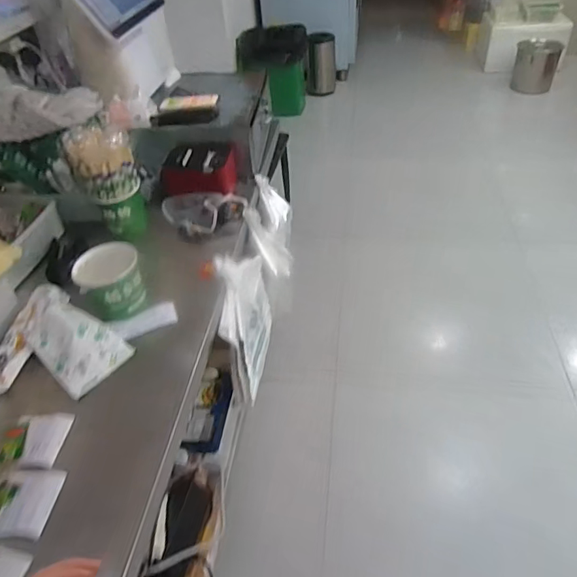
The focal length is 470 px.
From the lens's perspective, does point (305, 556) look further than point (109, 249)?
Yes

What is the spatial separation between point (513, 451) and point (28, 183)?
1.594 metres

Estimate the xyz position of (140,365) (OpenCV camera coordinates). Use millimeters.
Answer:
(-252, 130, 822)

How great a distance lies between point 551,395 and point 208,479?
1.212 m

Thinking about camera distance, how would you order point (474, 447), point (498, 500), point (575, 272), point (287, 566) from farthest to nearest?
point (575, 272), point (474, 447), point (498, 500), point (287, 566)

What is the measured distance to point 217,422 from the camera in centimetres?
137.3

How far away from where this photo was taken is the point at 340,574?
4.175 ft

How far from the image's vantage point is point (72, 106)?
1.030 meters

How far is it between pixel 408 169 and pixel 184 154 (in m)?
1.783

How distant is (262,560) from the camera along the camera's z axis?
129.7 centimetres

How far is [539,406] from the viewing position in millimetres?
1629

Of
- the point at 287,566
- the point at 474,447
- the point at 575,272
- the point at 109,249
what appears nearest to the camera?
the point at 109,249

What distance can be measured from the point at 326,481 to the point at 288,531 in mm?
168

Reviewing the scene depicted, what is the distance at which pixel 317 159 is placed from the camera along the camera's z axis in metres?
2.670

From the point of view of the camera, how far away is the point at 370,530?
4.433 feet

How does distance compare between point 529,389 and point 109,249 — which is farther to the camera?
point 529,389

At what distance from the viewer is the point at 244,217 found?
1093mm

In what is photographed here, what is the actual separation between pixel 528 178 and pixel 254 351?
2029 mm

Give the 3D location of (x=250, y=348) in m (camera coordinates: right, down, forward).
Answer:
(-0.085, 0.132, 1.071)

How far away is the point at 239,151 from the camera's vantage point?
117.9 centimetres

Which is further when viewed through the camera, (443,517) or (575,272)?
(575,272)

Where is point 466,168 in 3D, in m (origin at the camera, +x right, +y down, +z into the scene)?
(0.991, -0.675, 2.603)

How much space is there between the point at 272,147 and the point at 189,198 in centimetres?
41.5
